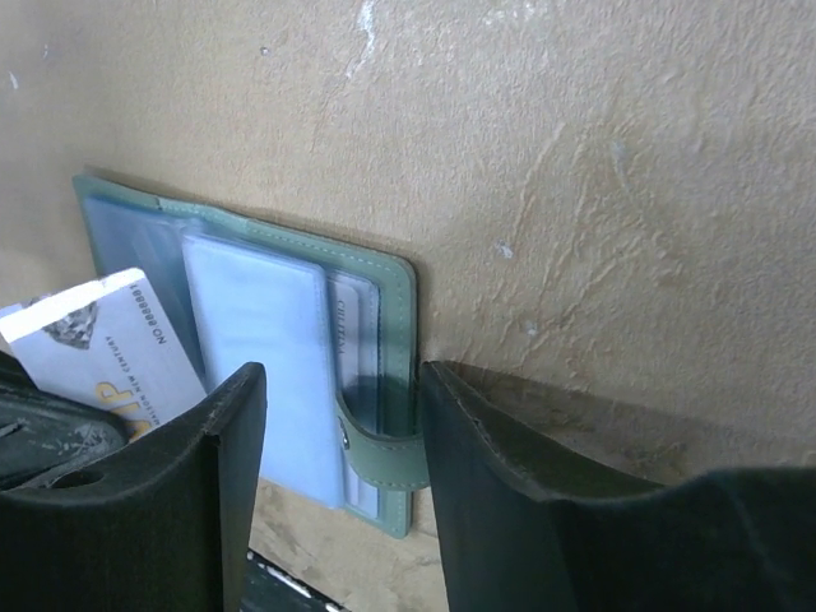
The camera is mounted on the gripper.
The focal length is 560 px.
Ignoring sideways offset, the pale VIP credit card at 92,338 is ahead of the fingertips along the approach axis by 1.0 inches.
